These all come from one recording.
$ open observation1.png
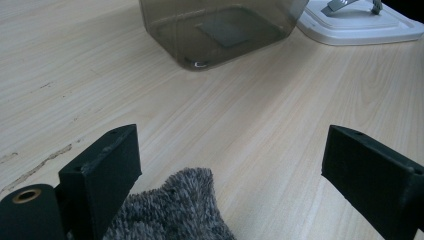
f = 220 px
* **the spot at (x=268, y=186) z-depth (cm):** 17.4
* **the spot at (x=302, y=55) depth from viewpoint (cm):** 30.6
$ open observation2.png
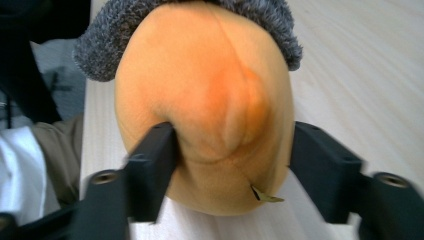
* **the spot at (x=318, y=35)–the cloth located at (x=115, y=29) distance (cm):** 28.5
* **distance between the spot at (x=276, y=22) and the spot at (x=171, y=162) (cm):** 11.4
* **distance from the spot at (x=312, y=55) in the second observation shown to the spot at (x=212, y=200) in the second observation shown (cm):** 26.2
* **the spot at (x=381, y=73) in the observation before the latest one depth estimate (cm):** 29.9
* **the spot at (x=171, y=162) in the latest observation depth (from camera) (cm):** 8.8
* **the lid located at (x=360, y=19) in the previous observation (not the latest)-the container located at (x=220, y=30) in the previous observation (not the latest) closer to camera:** container
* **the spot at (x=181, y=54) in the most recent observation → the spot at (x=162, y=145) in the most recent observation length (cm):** 5.4
